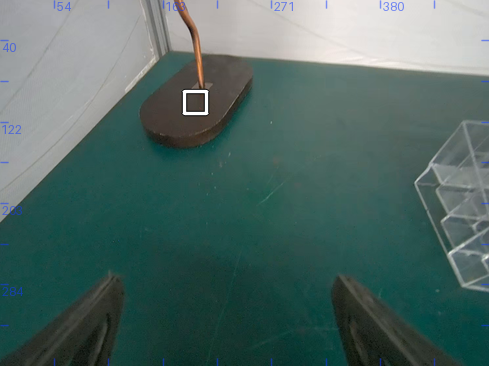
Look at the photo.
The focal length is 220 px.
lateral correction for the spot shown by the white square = Left
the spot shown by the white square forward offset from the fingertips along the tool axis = 23.2 centimeters
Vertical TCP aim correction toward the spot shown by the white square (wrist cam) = Up
